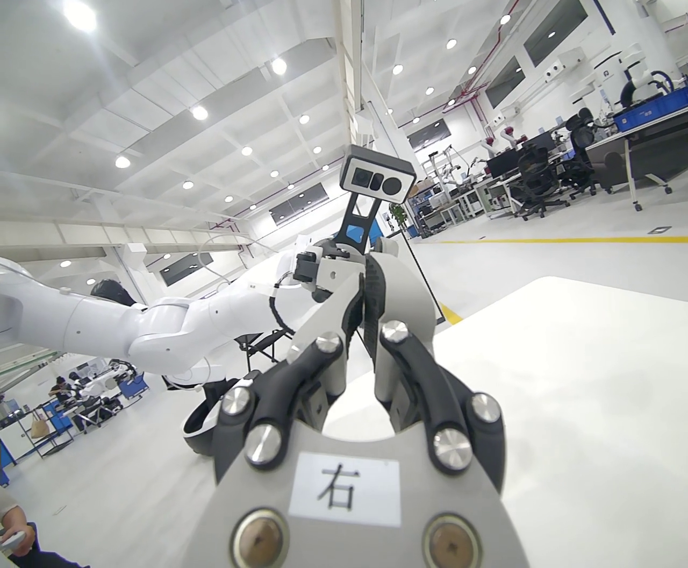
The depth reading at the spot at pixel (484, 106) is 6.82 m.
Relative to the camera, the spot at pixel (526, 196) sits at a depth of 4.15 m.
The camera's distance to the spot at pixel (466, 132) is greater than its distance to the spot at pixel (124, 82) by 3.78 m.
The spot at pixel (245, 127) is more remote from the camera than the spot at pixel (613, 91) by 2.20 m.
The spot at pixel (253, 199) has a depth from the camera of 7.19 m.
